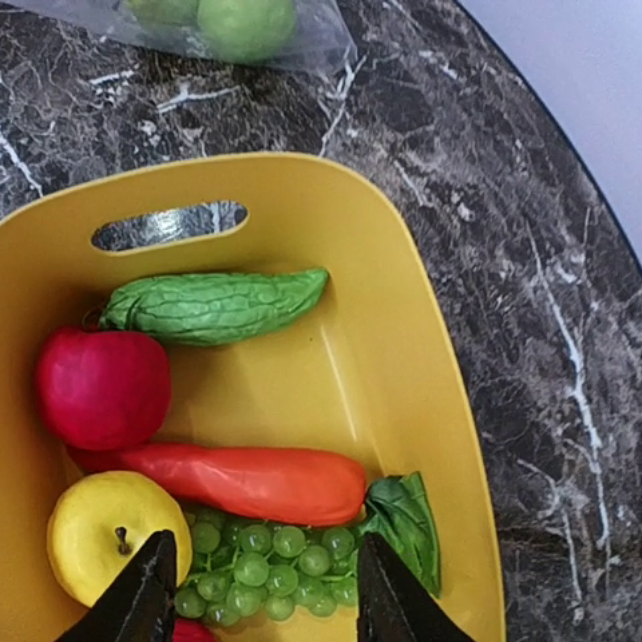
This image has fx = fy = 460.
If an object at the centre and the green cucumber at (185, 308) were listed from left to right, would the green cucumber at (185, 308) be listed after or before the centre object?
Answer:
Before.
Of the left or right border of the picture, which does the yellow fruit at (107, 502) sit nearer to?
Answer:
Left.
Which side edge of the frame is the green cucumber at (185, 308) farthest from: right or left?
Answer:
Right.
